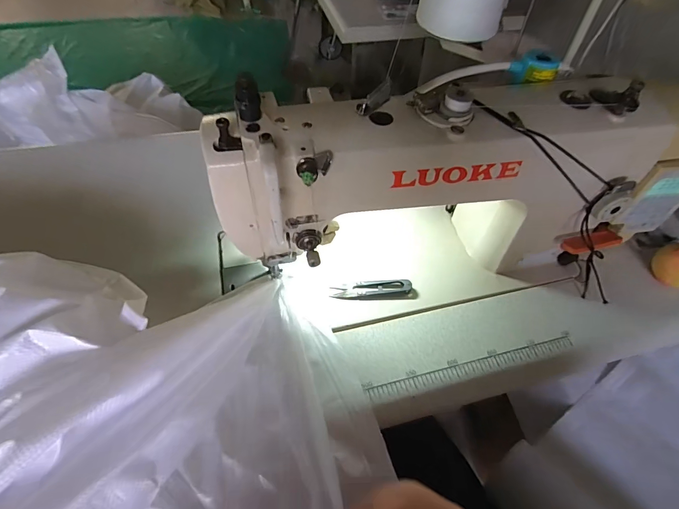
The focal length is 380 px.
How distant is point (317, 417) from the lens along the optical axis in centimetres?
37.5

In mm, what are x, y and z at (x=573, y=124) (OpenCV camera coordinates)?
(222, -123, 348)

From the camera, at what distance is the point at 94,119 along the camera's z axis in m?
1.112

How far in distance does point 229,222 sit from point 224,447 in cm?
21.2

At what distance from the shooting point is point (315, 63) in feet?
7.723

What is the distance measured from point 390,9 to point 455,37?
38.9 centimetres

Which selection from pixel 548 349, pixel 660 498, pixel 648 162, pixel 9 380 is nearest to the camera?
pixel 9 380

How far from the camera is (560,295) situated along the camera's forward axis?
50.7 centimetres

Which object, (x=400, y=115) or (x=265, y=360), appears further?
(x=265, y=360)

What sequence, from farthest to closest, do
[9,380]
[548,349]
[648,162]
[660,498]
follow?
[660,498] > [548,349] > [648,162] > [9,380]

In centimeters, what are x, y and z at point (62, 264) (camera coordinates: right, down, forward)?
(-29.7, 1.1, 42.9)

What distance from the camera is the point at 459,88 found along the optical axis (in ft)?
1.079

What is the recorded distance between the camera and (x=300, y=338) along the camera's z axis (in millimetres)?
428

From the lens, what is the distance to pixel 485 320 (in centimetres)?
46.7

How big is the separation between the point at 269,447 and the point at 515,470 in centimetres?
41.2

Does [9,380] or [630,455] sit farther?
[630,455]

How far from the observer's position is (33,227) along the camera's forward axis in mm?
540

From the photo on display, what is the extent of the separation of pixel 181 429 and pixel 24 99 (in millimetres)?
1328

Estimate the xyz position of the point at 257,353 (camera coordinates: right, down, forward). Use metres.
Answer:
(-0.088, 0.107, 0.417)

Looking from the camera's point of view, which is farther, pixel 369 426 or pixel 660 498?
pixel 660 498

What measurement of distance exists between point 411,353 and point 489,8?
0.669m

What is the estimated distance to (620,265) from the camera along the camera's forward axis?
53.7 cm

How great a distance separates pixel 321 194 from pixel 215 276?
0.226 metres
